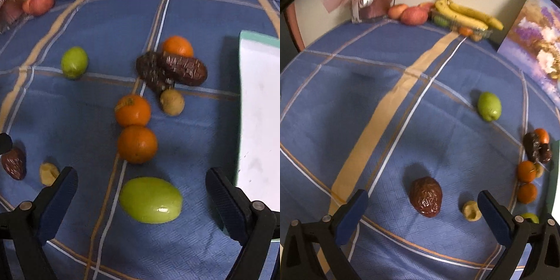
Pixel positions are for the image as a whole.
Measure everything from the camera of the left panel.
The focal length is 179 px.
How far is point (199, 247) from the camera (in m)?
0.121
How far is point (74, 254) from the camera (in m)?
0.134
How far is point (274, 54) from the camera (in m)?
0.178
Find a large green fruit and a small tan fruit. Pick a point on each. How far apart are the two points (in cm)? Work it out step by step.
Large green fruit: pixel (150, 199), depth ≈ 12.2 cm
Small tan fruit: pixel (172, 101), depth ≈ 16.6 cm
Gap in the image plane ≈ 7.9 cm
Depth gap = 16.6 - 12.2 = 4.4 cm
Distance = √(gap in the image plane² + depth gap²) = √(7.9² + 4.4²) = 9.0 cm
